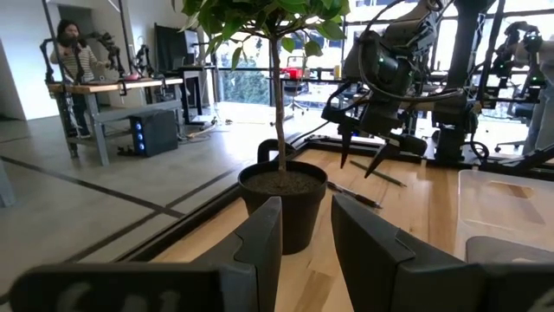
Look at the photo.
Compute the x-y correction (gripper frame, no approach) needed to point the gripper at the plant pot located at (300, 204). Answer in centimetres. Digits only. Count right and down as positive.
[1.4, 11.1]
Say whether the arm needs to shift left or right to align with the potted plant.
left
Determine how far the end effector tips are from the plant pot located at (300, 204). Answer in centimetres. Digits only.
23.2
